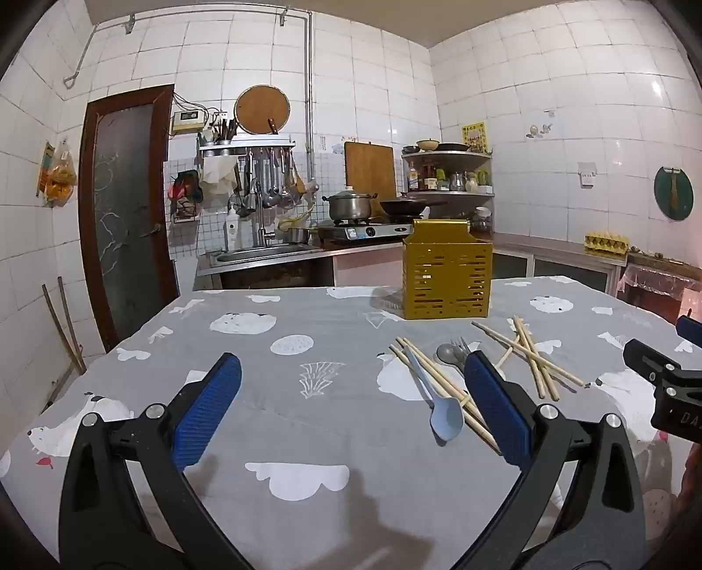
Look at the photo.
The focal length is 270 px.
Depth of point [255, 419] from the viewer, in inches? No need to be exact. 9 inches
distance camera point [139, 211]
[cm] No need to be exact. 121 centimetres
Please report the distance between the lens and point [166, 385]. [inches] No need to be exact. 10 inches
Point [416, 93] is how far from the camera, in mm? 2015 millimetres
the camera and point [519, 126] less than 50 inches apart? no
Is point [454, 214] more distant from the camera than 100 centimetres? yes
